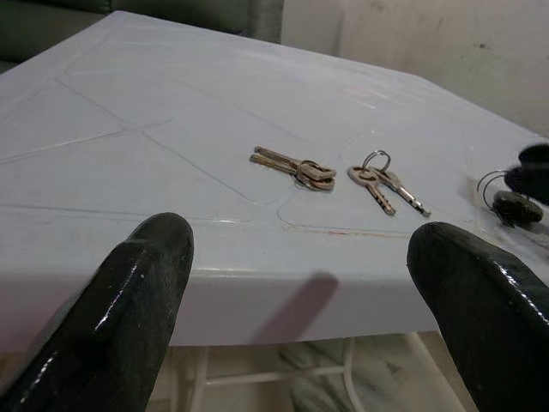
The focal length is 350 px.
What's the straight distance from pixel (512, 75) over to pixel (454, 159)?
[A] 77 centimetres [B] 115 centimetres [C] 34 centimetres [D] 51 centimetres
A
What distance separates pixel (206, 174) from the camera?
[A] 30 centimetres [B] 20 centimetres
B
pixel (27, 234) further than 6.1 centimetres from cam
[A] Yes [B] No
A
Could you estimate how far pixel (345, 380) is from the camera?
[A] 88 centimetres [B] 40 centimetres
A
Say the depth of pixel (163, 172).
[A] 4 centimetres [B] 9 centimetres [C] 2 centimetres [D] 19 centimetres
D
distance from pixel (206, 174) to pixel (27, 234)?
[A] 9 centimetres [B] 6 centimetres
A
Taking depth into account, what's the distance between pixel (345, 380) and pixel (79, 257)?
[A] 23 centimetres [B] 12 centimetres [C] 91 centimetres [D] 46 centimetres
C
